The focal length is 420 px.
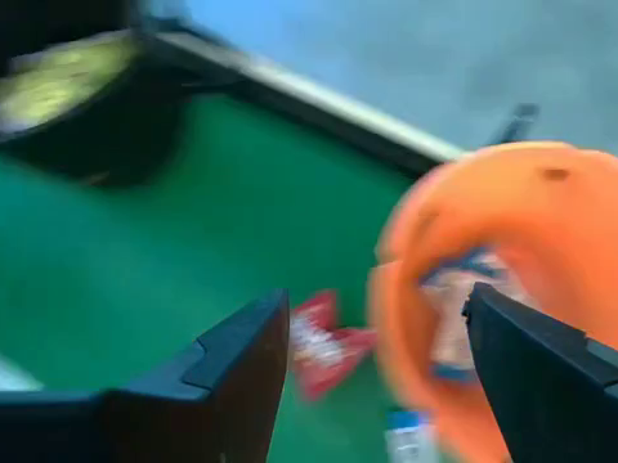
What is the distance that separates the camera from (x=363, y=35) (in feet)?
4.50

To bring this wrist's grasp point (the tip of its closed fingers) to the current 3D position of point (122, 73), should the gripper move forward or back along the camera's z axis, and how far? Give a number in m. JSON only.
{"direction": "forward", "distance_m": 0.149}

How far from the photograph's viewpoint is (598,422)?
55 mm

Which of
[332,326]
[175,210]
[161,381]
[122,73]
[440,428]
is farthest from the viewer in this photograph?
[175,210]

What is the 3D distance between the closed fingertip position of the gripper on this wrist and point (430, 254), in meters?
0.22

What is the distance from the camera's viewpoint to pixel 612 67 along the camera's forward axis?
1.25 meters

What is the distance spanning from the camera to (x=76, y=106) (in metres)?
0.25

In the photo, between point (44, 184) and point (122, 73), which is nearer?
point (122, 73)

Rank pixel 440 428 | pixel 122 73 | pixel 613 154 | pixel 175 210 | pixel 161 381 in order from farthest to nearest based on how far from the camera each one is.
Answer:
pixel 613 154 → pixel 175 210 → pixel 122 73 → pixel 440 428 → pixel 161 381

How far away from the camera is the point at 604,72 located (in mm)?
1246

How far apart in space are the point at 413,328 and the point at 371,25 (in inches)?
51.79

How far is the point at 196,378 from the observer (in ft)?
0.21

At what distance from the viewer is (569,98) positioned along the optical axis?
48.79 inches

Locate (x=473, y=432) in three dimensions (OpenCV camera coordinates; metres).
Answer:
(0.088, 0.108, 0.215)

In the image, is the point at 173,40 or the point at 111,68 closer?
the point at 111,68

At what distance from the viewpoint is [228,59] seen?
0.39 meters

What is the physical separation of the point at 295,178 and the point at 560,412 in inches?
12.66

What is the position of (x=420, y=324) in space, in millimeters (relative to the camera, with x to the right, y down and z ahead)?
(87, 73, 320)

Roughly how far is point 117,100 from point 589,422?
0.933 feet

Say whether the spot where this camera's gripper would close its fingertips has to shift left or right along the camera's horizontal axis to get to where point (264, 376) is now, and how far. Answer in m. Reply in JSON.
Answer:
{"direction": "left", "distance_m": 0.028}

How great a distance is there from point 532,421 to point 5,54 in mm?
437

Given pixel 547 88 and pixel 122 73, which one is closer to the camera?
pixel 122 73

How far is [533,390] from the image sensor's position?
71 millimetres

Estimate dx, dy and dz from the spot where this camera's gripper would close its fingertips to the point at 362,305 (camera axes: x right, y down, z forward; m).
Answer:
(0.025, 0.042, 0.230)

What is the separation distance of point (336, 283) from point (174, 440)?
0.983 feet

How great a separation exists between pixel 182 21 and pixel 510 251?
1.204ft

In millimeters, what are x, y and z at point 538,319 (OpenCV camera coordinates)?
(45, 17, 79)
